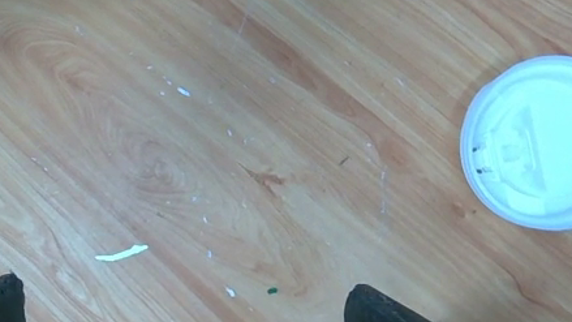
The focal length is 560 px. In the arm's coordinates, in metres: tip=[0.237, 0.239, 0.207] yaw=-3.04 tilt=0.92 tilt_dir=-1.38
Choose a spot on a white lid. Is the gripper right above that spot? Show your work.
White lid: at (554, 127)
Where the gripper would land: (235, 263)
Error right in the picture ≈ 0.173 m
Error up in the picture ≈ 0.074 m
Picture right, in the arm's axes = (cos(yaw), sin(yaw)) = (cos(-3.04), sin(-3.04)) = (-0.995, -0.101)
Picture up, in the arm's axes = (-sin(yaw), cos(yaw)) = (0.101, -0.995)
Move = error right · picture right + error up · picture up = 0.173 · (-0.995, -0.101) + 0.074 · (0.101, -0.995) = (-0.165, -0.091) m
Target = tip + move = (0.237, 0.239) + (-0.165, -0.091) = (0.072, 0.148) m
Length of the move = √((-0.165)² + (-0.091)²) = 0.188 m
Lined up (within 0.02 m)? 0.188 ≥ 0.02, so no
